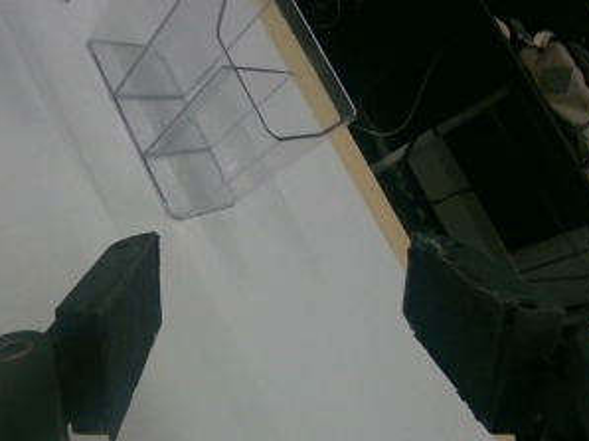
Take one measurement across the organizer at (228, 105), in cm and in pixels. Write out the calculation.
Physical span ≈ 11.2 cm
Opposite edges: (129, 128), (313, 40)
Apparent span = √((313 − 129)² + (128 − 40)²) = 204 px
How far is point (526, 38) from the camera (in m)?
1.078
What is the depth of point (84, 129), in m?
0.233
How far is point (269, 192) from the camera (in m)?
0.314
